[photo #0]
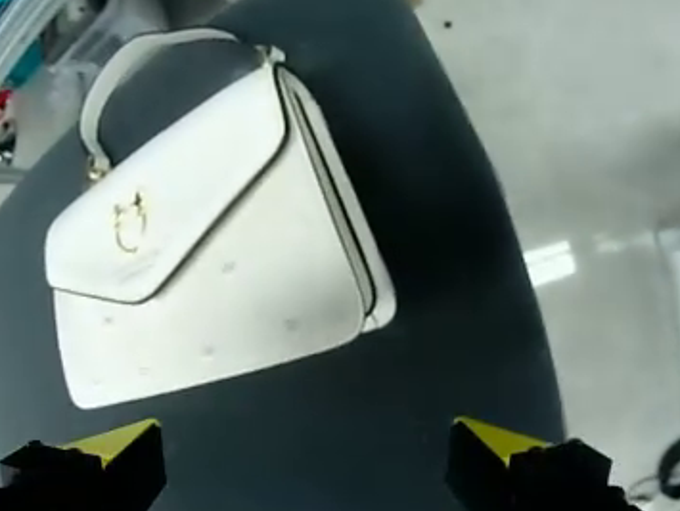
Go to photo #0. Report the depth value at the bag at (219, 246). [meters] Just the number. 0.167
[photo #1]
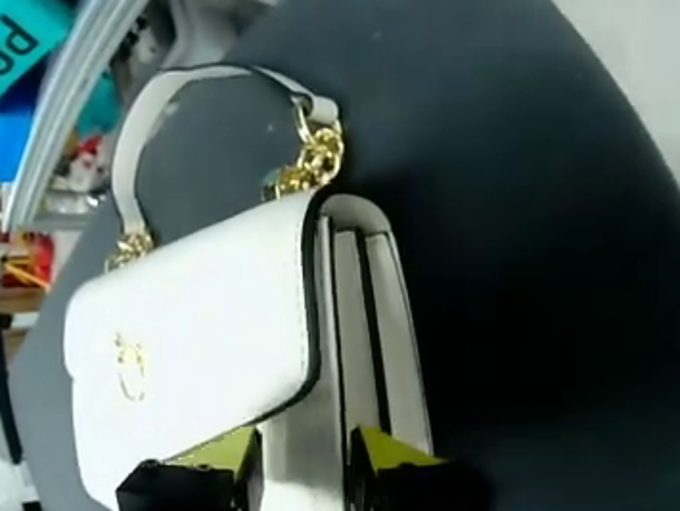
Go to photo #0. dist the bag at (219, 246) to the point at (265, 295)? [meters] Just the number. 0.030
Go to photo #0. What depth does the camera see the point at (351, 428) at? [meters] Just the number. 0.211
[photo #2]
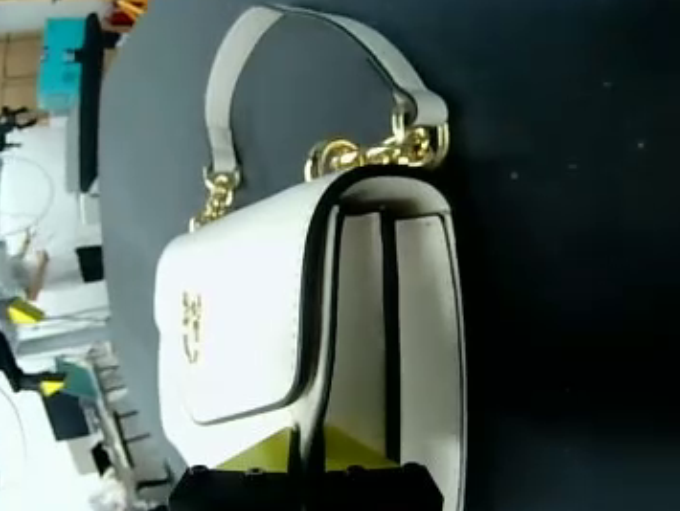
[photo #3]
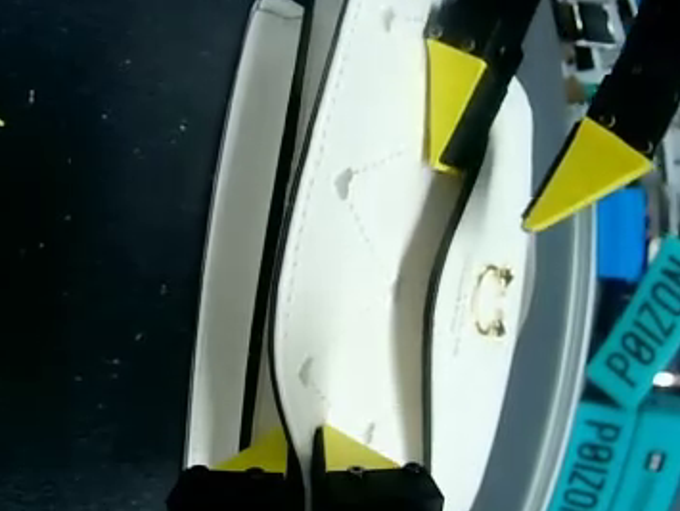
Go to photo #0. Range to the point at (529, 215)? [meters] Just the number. 0.847
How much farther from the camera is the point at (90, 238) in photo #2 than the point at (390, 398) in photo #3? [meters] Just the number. 2.531
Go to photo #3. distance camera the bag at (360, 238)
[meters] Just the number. 0.111
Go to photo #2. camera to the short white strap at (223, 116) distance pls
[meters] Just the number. 0.251
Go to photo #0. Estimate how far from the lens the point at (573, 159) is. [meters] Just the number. 0.804
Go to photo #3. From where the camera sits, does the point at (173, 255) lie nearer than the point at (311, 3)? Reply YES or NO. YES
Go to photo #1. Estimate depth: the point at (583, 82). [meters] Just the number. 0.102
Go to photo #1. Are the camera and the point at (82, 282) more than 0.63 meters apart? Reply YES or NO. NO
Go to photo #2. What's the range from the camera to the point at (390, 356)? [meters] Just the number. 0.114
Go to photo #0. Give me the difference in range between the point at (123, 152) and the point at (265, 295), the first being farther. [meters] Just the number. 0.108
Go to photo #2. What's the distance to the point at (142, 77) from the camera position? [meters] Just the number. 0.429
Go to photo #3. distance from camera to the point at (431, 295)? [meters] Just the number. 0.132
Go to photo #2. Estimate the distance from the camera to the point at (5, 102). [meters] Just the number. 2.105
